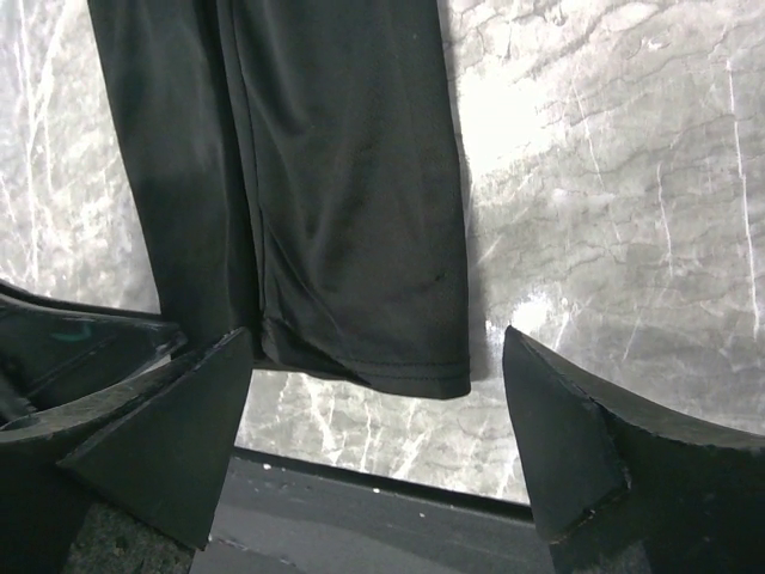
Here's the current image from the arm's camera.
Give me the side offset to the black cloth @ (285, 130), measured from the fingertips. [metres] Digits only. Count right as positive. -0.047
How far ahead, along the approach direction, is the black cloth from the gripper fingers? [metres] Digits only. 0.119
